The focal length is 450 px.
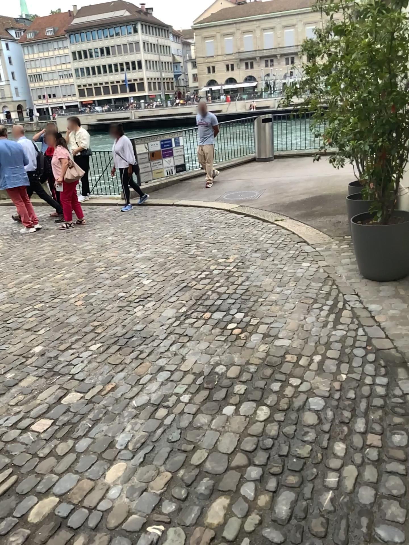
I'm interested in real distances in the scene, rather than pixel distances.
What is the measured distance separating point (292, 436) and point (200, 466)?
486 mm

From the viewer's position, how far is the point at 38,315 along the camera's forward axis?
3988 millimetres

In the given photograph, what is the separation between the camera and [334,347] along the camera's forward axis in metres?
3.06

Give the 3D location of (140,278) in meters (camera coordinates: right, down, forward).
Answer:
(-0.65, 0.13, 4.64)

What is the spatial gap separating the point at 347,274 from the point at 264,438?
2410mm

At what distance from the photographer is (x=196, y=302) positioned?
3.96 m

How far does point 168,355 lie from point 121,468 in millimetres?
1041

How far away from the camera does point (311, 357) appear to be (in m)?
2.95

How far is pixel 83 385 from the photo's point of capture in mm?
2840

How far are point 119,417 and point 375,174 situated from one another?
9.47ft

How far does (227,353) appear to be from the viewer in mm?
3084

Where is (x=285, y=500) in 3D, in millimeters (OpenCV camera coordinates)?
(344, 984, 1903)

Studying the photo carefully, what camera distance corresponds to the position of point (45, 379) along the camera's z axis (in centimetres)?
295

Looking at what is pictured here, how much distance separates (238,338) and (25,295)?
2346mm

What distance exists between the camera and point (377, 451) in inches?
83.8

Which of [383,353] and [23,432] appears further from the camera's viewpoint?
[383,353]

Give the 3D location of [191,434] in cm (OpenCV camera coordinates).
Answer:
(-6, 87, 233)

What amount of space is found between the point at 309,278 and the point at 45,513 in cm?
302

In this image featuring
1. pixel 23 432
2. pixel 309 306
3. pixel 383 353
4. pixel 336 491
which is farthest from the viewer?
pixel 309 306

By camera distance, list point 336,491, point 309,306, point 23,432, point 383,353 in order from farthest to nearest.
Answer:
1. point 309,306
2. point 383,353
3. point 23,432
4. point 336,491

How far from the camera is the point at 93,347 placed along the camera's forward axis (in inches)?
131

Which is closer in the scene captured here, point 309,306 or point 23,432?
point 23,432
